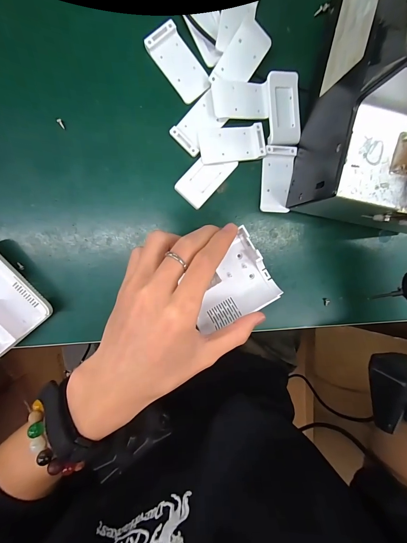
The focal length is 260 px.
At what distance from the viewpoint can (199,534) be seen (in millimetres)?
170

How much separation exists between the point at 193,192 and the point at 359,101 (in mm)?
126

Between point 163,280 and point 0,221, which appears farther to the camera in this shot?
point 0,221

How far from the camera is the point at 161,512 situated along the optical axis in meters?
0.187

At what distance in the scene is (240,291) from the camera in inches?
9.06

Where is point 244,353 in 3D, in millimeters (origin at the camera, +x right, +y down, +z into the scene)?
(59, 118, 371)

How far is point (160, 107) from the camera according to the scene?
218 millimetres

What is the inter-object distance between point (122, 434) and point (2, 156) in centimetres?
24.5

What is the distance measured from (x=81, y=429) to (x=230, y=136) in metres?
0.254

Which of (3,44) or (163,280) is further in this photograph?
(3,44)

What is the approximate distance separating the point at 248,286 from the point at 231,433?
145mm

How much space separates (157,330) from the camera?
163 mm

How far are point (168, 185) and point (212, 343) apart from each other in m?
0.138

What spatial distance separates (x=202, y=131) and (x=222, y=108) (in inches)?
0.91

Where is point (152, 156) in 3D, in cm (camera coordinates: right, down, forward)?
(-4.4, -9.8, 22.2)

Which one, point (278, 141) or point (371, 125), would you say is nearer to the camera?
point (371, 125)

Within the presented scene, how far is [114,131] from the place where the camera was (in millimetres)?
218

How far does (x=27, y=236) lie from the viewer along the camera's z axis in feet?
0.721

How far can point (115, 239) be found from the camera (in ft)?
0.747

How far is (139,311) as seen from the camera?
0.170 m

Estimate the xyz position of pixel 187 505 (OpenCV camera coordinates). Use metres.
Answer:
(-0.011, 0.165, 0.182)
